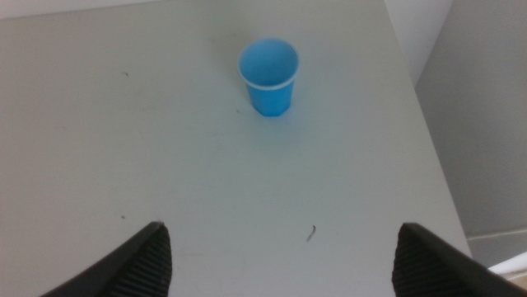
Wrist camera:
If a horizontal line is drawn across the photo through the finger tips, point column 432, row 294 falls below it.
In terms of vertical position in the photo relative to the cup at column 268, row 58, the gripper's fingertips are further down.
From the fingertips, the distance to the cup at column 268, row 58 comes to 358 millimetres.
